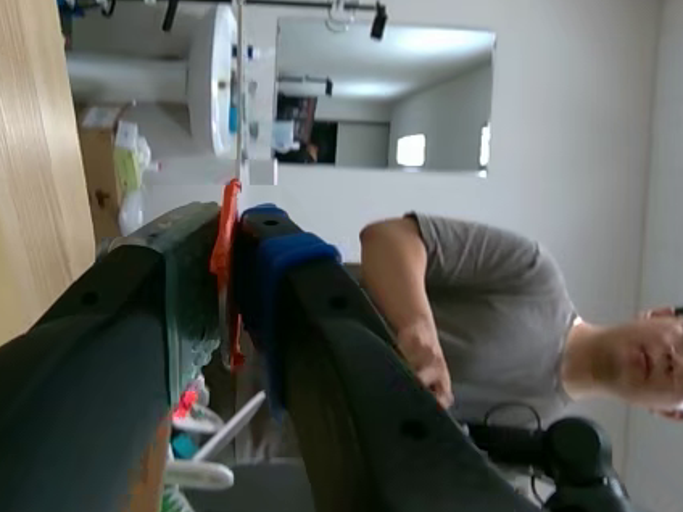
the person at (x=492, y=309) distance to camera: 1.09 metres
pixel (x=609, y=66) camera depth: 2.58 metres
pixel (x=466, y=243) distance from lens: 1.05 metres
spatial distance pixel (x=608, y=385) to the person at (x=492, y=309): 0.22 metres
